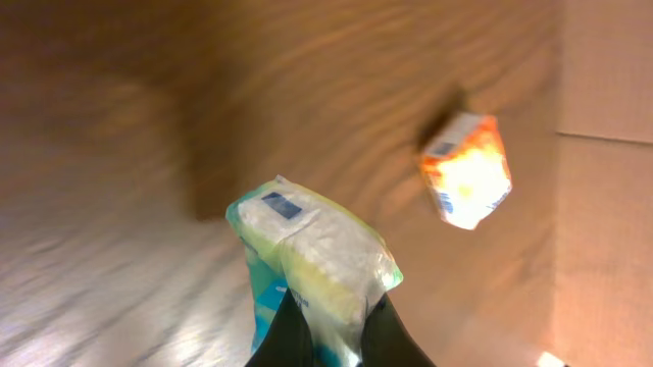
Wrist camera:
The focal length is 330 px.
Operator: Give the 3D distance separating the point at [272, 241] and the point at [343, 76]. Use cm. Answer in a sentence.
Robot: The estimated distance from the point at [343, 76] to the point at [272, 241] is 12.7 centimeters.
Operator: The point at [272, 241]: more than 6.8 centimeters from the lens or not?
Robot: Yes
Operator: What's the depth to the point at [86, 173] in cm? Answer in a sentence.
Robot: The z-distance from the camera to the point at [86, 173] is 12.6 centimeters.
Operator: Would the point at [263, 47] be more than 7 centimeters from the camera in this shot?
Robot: Yes
